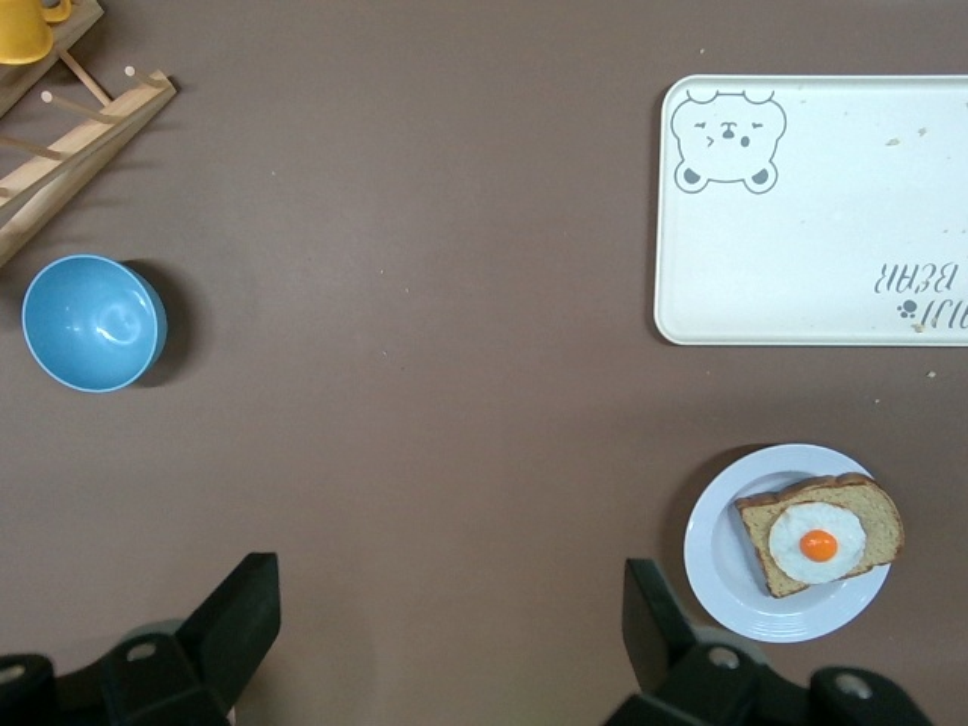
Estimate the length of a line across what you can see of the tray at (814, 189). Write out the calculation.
Physical span: about 26.8 cm
Opposite edges: (811, 77), (811, 344)
Apparent span = 344 - 77 = 267 px
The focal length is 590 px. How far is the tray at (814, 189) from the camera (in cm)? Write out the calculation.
Depth = focal length * physical span / apparent span = 590 * 26.8 / 267 = 59.2 cm
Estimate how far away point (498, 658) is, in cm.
66.7
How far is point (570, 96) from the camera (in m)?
0.589
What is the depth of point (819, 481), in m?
0.588
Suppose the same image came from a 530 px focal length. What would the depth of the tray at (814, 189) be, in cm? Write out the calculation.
Depth = focal length * physical span / apparent span = 530 * 26.8 / 267 = 53.2 cm
